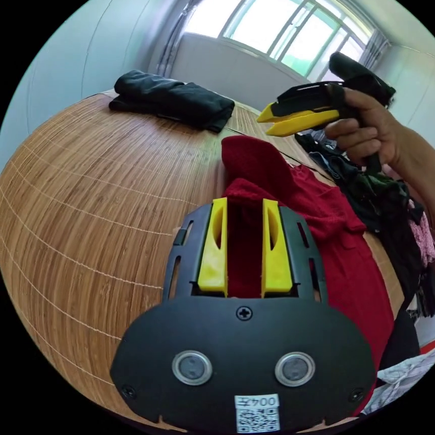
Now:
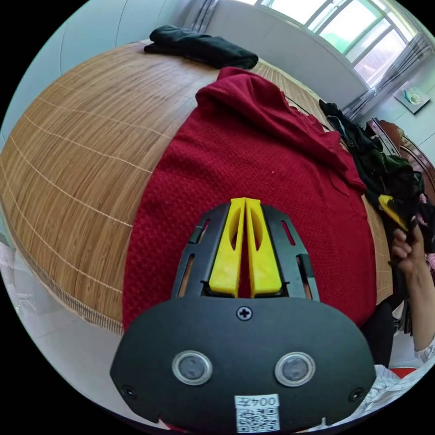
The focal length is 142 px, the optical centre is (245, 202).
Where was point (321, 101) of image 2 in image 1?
[296, 135]
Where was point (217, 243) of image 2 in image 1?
moved
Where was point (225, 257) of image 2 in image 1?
moved
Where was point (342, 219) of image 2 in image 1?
[359, 277]
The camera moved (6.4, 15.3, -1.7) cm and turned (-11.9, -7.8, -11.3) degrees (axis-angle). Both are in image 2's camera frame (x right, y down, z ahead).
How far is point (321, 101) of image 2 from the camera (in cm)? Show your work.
Match in image 1: (296, 135)
Lens distortion: too large to triangulate
Estimated depth ≈ 83.0 cm
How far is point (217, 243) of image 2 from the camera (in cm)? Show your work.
Match in image 1: it moved, so can't triangulate
Estimated depth ≈ 8.2 cm
